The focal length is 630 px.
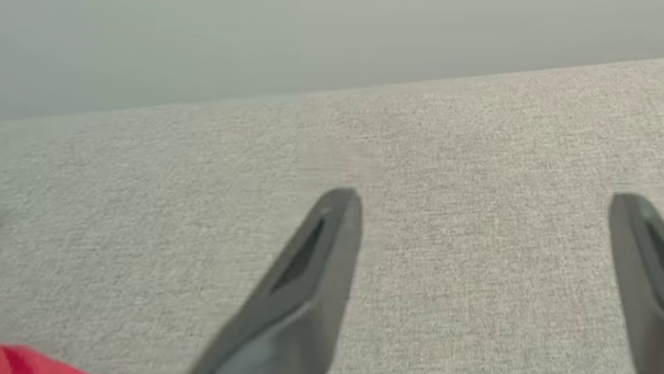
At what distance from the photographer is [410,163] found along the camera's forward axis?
0.33 metres

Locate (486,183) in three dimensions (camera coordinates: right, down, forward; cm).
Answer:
(7.6, -0.1, 30.3)

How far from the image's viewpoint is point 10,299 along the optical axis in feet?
1.01

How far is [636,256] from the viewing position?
0.280ft

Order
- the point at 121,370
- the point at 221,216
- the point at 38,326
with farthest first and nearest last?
the point at 221,216 → the point at 38,326 → the point at 121,370

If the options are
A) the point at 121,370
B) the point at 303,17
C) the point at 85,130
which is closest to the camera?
the point at 121,370

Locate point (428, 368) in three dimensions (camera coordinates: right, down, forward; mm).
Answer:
(35, 66, 228)

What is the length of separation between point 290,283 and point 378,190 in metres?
0.23

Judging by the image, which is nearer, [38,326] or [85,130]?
[38,326]

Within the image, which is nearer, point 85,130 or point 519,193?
point 519,193

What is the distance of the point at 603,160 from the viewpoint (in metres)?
0.30

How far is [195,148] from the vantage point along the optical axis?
1.282ft

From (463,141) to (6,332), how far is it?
226mm

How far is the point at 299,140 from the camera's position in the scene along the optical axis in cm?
37.3

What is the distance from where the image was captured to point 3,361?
22.6 cm

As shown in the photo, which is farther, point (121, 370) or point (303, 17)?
point (303, 17)

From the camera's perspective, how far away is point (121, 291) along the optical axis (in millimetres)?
294

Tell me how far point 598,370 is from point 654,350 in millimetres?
148

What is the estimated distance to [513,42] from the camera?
598 millimetres

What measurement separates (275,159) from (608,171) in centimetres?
17.9

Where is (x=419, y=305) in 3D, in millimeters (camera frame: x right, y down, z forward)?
(35, 47, 250)

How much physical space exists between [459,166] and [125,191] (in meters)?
0.18

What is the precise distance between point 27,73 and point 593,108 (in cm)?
61.7
